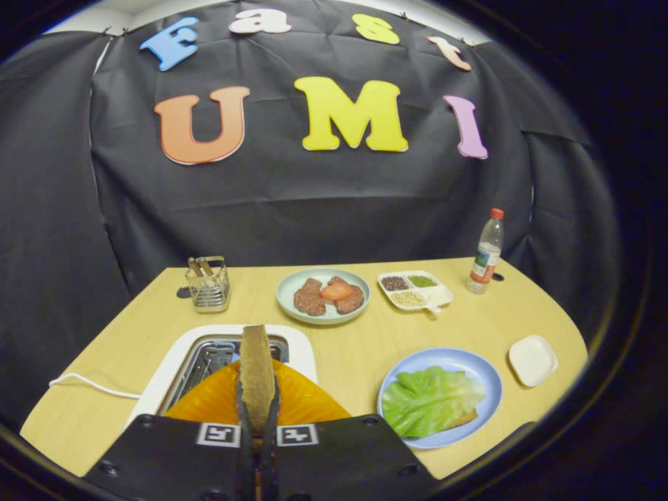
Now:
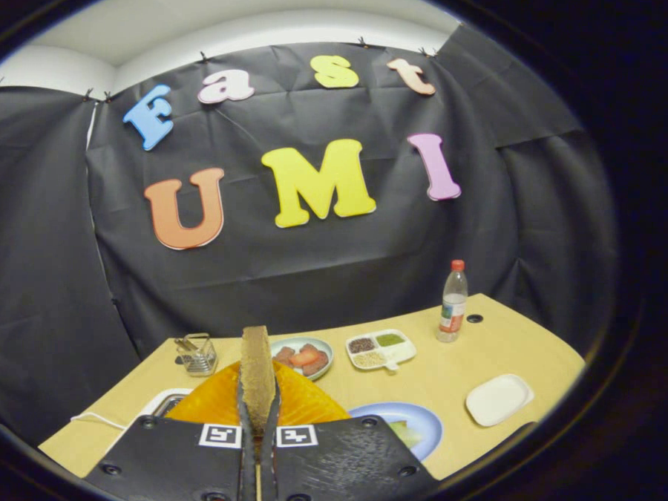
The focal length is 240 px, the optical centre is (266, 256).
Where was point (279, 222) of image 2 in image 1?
[306, 144]
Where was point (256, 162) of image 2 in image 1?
[287, 85]
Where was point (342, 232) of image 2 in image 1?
[372, 166]
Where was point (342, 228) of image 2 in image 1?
[372, 162]
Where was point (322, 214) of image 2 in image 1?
[353, 144]
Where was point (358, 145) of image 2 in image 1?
[396, 89]
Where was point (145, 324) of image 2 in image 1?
[140, 252]
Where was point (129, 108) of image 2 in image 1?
[148, 37]
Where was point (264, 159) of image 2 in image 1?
[297, 84]
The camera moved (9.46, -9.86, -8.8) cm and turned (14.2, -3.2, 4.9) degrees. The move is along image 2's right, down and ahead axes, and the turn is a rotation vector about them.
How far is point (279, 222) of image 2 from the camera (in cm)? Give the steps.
In image 1: (306, 144)
Lens distortion: too large to triangulate
Depth by eye ≈ 82.4 cm
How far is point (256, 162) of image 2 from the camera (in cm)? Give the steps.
In image 1: (287, 85)
Lens distortion: too large to triangulate
Depth by eye ≈ 80.0 cm
